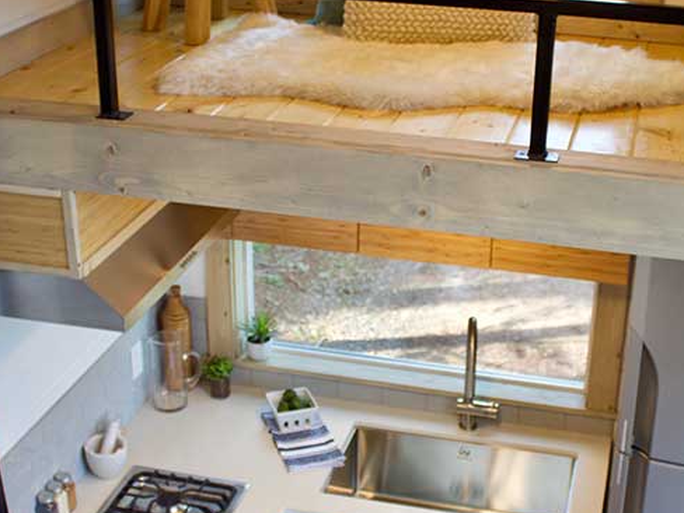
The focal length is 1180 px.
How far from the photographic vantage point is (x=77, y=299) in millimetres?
2911

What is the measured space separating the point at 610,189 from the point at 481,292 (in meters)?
1.60

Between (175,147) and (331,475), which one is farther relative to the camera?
(331,475)

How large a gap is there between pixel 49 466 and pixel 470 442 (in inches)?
51.4

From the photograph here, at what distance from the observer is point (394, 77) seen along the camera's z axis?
2.75 m

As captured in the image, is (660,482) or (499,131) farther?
(660,482)

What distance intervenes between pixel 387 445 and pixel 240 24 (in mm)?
1444

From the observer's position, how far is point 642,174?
7.38 ft

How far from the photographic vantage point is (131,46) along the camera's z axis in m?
3.15

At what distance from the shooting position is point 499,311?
152 inches

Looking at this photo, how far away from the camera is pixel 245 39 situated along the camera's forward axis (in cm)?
306

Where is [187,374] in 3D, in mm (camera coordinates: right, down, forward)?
(-527, 405, 4036)

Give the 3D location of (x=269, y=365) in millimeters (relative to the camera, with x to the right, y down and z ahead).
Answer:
(-248, 375, 4064)

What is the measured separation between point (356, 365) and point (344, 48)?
1376mm

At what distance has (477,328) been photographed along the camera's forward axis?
385 centimetres

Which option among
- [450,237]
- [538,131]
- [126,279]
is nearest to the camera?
[538,131]

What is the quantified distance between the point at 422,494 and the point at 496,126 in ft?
5.59

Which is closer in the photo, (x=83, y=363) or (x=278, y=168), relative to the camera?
(x=278, y=168)

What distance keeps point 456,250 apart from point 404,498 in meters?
0.86

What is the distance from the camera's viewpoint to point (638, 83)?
2.69m

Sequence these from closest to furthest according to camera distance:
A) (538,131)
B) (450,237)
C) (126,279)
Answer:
(538,131)
(126,279)
(450,237)

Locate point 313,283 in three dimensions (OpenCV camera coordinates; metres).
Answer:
(-0.10, 0.09, 4.03)

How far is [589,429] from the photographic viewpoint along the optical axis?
377 centimetres
